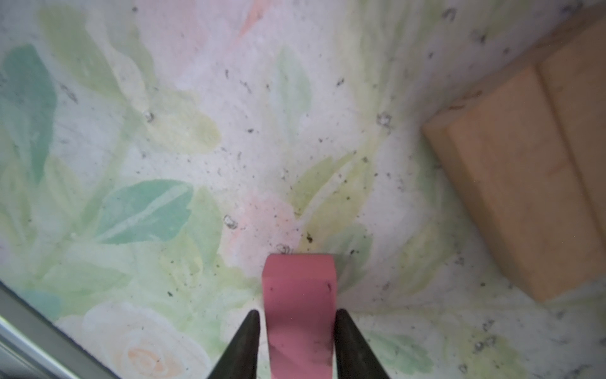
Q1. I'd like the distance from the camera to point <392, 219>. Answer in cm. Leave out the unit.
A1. 8.6

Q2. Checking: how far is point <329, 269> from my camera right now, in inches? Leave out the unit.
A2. 3.3

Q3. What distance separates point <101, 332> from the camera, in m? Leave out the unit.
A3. 0.116

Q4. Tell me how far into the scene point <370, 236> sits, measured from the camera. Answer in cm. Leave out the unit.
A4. 8.9

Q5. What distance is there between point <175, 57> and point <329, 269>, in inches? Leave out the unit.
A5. 3.5

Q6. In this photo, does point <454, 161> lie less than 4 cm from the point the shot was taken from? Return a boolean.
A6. False

